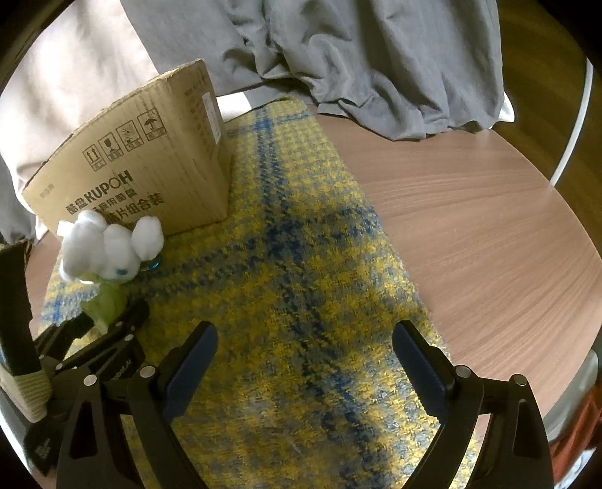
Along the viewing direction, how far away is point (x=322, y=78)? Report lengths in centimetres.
33.8 centimetres
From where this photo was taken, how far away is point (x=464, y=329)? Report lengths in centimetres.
14.6 centimetres
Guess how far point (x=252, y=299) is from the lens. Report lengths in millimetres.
173 millimetres
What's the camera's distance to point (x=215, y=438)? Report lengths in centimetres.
11.6 centimetres
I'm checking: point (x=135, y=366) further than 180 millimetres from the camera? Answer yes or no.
no
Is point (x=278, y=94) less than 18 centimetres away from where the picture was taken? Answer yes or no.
no
